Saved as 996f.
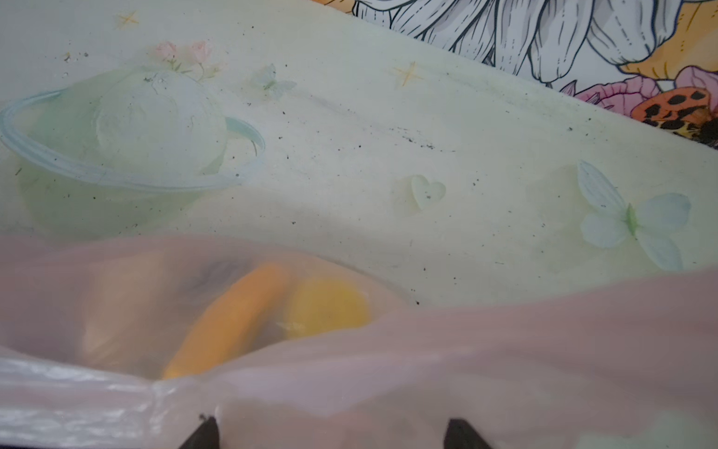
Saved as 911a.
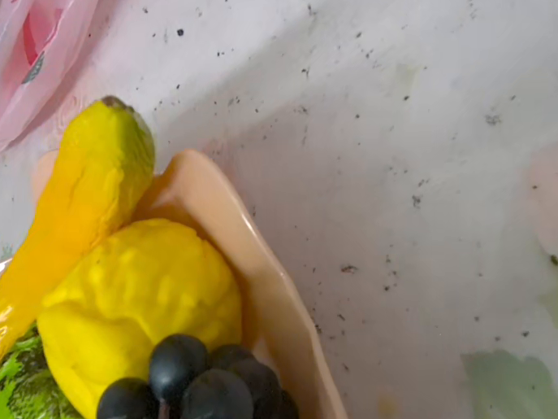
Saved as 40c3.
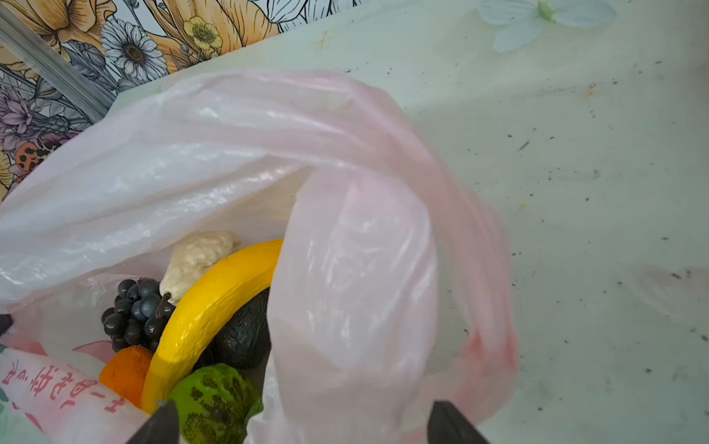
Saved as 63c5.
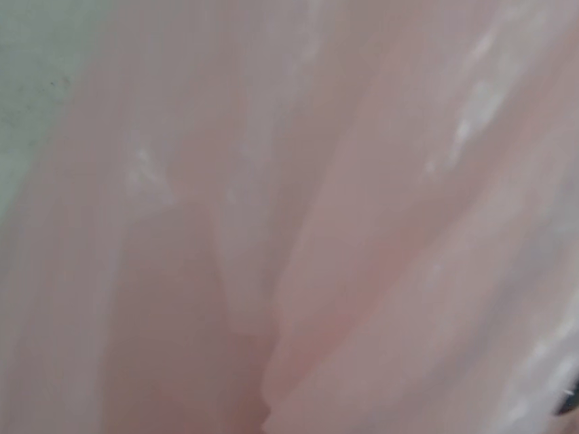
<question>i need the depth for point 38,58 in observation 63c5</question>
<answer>13.9 centimetres.</answer>
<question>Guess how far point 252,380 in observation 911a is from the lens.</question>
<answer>14.3 centimetres.</answer>
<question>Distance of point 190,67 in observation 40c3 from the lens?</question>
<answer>59.8 centimetres.</answer>
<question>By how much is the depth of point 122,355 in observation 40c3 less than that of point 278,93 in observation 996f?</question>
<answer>7.5 centimetres.</answer>
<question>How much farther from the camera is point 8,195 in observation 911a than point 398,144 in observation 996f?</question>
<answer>7.3 centimetres.</answer>
